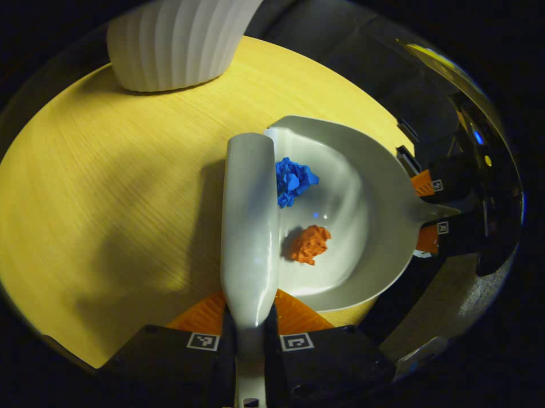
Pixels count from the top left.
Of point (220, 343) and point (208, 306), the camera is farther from point (208, 306).
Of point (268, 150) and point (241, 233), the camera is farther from point (268, 150).
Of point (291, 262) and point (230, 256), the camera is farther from point (291, 262).
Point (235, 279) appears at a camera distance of 93 millimeters.
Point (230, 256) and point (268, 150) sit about 85 millimeters from each other.
